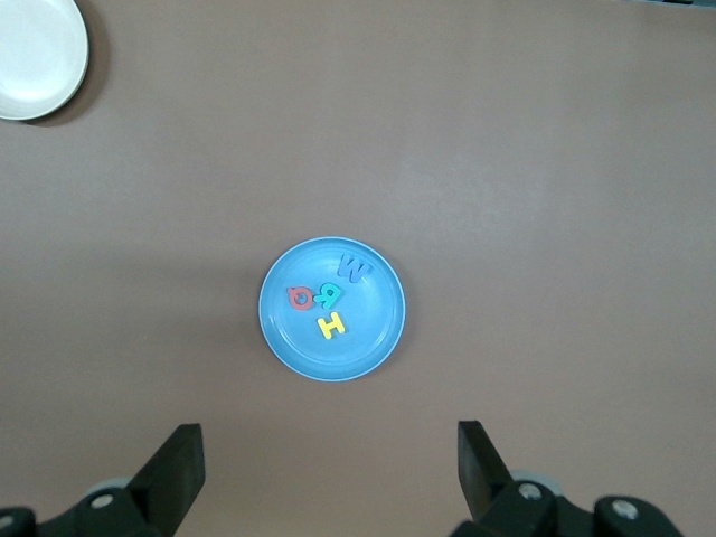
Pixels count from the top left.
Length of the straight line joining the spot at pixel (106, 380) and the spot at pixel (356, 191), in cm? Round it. about 45 centimetres
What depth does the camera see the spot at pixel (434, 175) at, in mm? about 590 millimetres
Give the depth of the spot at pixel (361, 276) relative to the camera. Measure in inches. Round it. about 23 inches
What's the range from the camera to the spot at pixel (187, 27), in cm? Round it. about 58 centimetres
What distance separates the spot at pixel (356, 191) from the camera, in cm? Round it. about 59 centimetres
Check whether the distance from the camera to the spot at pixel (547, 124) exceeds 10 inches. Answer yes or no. yes
